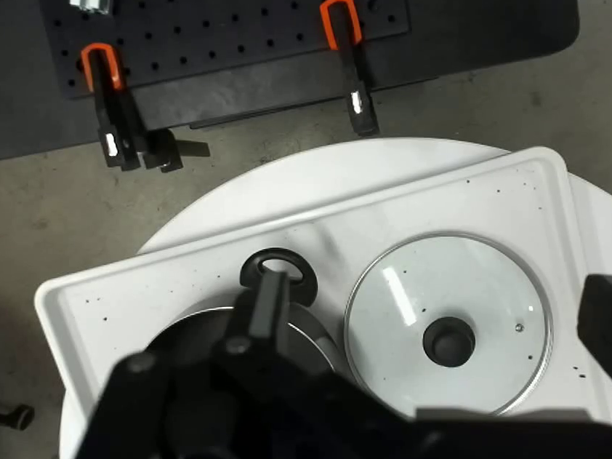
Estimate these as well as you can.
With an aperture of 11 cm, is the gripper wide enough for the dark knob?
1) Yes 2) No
1) Yes
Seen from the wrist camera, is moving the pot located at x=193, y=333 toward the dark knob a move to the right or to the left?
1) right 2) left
1) right
